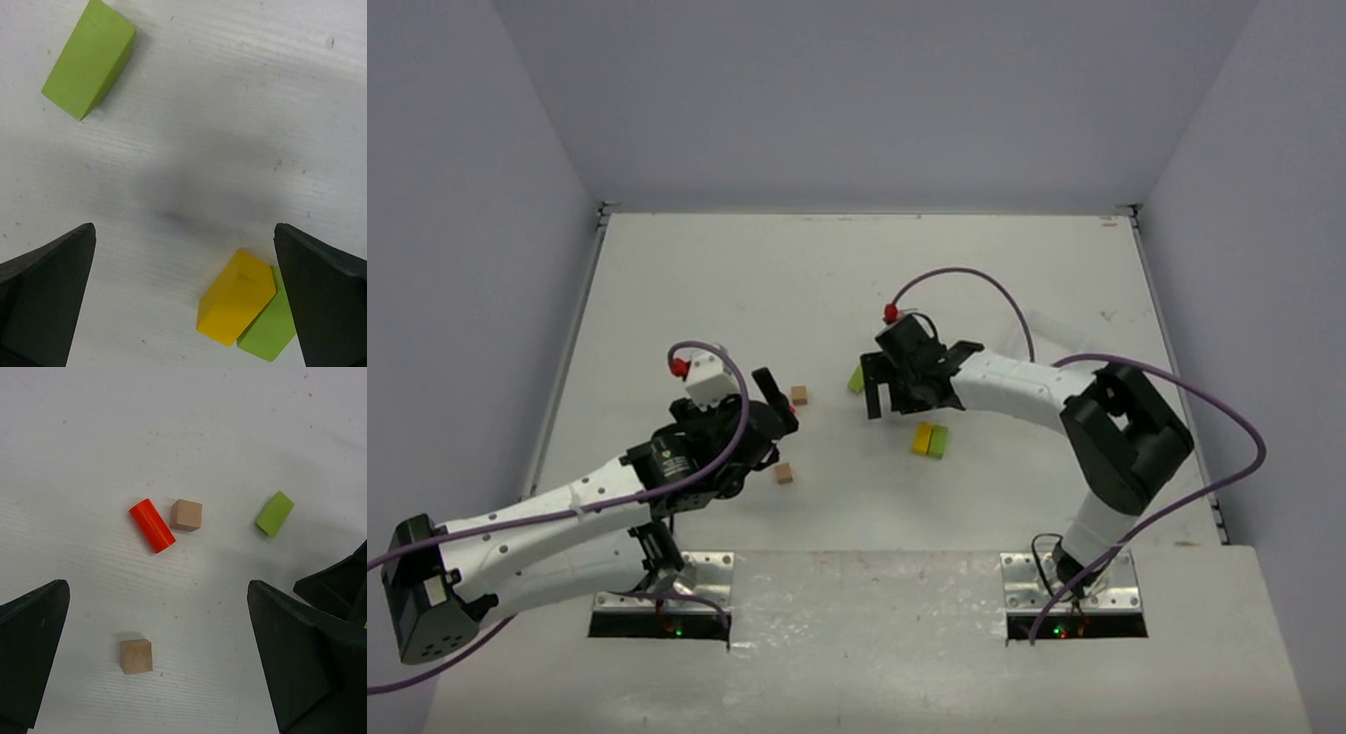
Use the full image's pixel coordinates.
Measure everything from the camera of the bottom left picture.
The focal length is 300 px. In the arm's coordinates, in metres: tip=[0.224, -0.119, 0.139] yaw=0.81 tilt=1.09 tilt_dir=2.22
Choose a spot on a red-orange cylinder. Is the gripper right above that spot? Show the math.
Red-orange cylinder: at (151, 525)
Where the gripper would land: (117, 611)
Offset right in the picture ≈ 0.026 m
Offset up in the picture ≈ 0.079 m
Picture right, in the arm's axes = (cos(yaw), sin(yaw)) = (cos(0.81), sin(0.81)) = (0.689, 0.724)
Picture up, in the arm's axes = (-sin(yaw), cos(yaw)) = (-0.724, 0.689)
Move = offset right * picture right + offset up * picture up = 0.026 * (0.689, 0.724) + 0.079 * (-0.724, 0.689) = (-0.039, 0.073) m
New position = tip + move = (0.224, -0.119) + (-0.039, 0.073) = (0.185, -0.046) m
Length of the move = sqrt((-0.039)^2 + 0.073^2) = 0.083 m
Lined up (within 0.02 m)? 0.083 >= 0.02, so no
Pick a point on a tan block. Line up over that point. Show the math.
Tan block: at (186, 514)
Where the gripper would land: (117, 611)
Offset right in the picture ≈ 0.060 m
Offset up in the picture ≈ 0.091 m
Picture right, in the arm's axes = (cos(yaw), sin(yaw)) = (cos(0.81), sin(0.81)) = (0.689, 0.724)
Picture up, in the arm's axes = (-sin(yaw), cos(yaw)) = (-0.724, 0.689)
Move = offset right * picture right + offset up * picture up = 0.060 * (0.689, 0.724) + 0.091 * (-0.724, 0.689) = (-0.025, 0.106) m
New position = tip + move = (0.224, -0.119) + (-0.025, 0.106) = (0.199, -0.013) m
Length of the move = sqrt((-0.025)^2 + 0.106^2) = 0.109 m
Lined up already (within 0.02 m)? 0.109 >= 0.02, so no
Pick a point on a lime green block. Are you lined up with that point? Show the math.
Lime green block: at (274, 513)
Where the gripper would land: (117, 611)
Offset right in the picture ≈ 0.169 m
Offset up in the picture ≈ 0.108 m
Picture right, in the arm's axes = (cos(yaw), sin(yaw)) = (cos(0.81), sin(0.81)) = (0.689, 0.724)
Picture up, in the arm's axes = (-sin(yaw), cos(yaw)) = (-0.724, 0.689)
Move = offset right * picture right + offset up * picture up = 0.169 * (0.689, 0.724) + 0.108 * (-0.724, 0.689) = (0.038, 0.197) m
New position = tip + move = (0.224, -0.119) + (0.038, 0.197) = (0.262, 0.078) m
Length of the move = sqrt(0.038^2 + 0.197^2) = 0.201 m
Lined up (within 0.02 m)? 0.201 >= 0.02, so no
